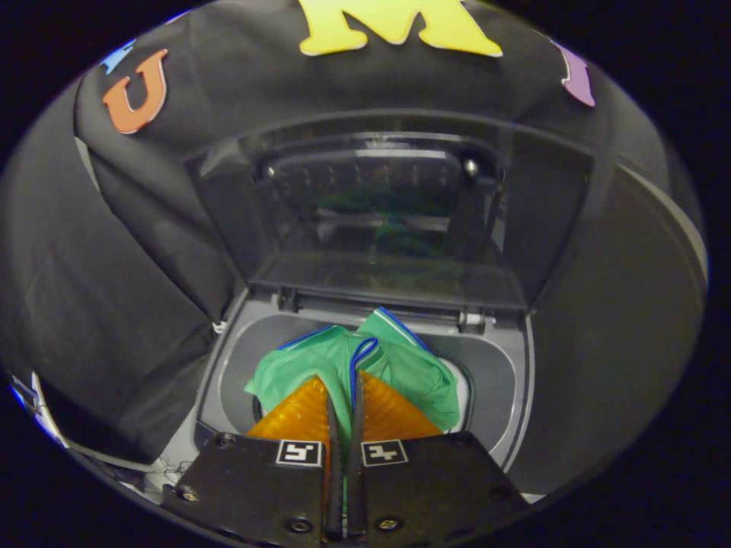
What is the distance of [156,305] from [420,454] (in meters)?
1.01

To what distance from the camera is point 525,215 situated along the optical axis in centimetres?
17.3

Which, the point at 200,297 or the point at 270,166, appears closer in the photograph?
the point at 270,166

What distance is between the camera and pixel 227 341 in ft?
0.73

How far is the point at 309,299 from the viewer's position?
0.25 m

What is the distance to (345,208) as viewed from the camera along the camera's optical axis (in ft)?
0.64

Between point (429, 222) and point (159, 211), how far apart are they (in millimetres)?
887

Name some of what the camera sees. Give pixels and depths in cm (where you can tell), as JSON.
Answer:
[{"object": "washing machine", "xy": [250, 342], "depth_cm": 22.9}, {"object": "green garment", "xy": [341, 358]}]

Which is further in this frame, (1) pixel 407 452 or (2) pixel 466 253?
(2) pixel 466 253

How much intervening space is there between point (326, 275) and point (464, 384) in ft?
0.63

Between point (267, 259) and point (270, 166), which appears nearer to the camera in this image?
point (270, 166)

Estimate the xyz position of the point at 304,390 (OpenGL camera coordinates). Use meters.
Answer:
(-0.031, -0.071, -0.113)

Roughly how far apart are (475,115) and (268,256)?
241mm

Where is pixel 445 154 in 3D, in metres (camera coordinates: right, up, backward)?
(0.060, 0.100, -0.153)

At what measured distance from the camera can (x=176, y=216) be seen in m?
0.62

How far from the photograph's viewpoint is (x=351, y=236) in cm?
21.2

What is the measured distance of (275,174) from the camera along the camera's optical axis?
17.8 cm

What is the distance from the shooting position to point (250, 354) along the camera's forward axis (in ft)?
0.75
